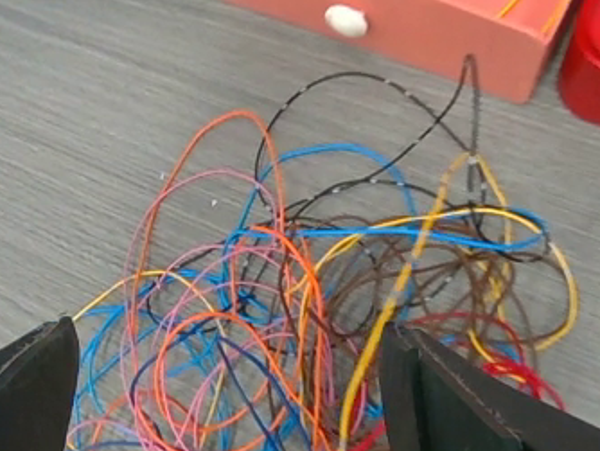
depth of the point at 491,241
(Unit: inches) roughly 13.2 inches
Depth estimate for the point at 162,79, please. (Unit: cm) roughly 39.7 centimetres
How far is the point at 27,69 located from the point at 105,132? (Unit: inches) roughly 2.8 inches
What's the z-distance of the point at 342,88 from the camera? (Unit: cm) roughly 37.5 centimetres
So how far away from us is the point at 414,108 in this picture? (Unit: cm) roughly 36.5 centimetres
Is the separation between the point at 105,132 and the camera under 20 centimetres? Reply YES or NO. NO
